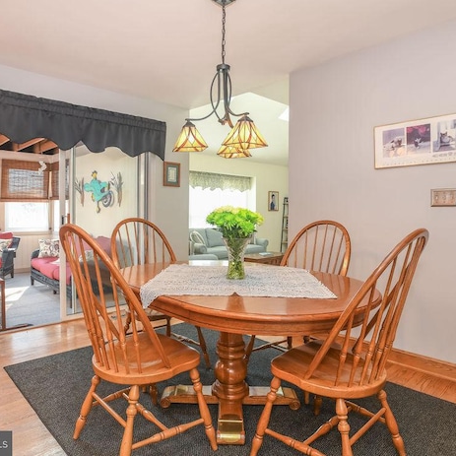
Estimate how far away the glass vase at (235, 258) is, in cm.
186.9
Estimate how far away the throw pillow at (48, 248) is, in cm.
550.8
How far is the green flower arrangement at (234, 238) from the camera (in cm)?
177.9
